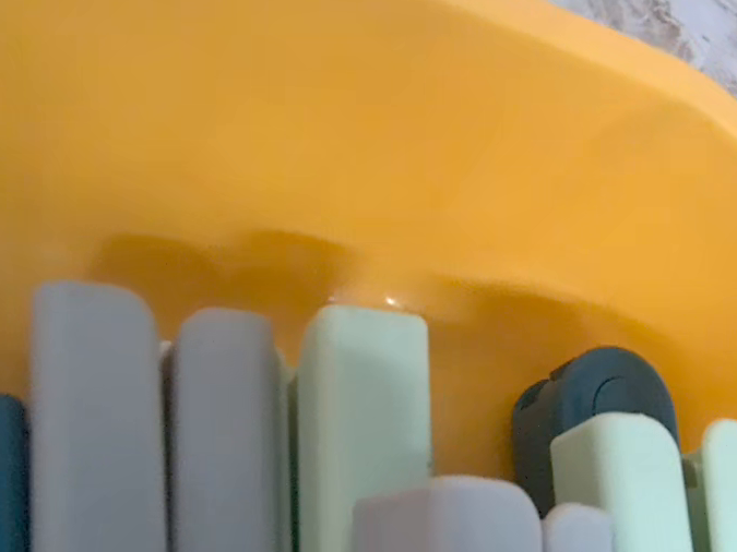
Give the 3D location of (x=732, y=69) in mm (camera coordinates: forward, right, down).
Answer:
(258, 129, -68)

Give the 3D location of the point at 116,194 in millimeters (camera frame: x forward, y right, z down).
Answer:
(135, -39, -10)

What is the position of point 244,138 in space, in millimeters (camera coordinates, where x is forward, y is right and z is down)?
(128, -18, -19)

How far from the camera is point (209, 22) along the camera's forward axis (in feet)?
0.369

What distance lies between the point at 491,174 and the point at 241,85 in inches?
1.74

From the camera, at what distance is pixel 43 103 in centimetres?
12.0

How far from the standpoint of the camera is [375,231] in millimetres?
148

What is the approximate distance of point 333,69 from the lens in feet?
0.391

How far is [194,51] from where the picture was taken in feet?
0.380

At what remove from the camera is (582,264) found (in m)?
0.150

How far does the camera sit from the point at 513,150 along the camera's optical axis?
13.3cm

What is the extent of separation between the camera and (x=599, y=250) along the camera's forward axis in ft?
0.479

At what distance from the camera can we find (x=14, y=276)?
13.8cm

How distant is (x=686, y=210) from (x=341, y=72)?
6.4 cm
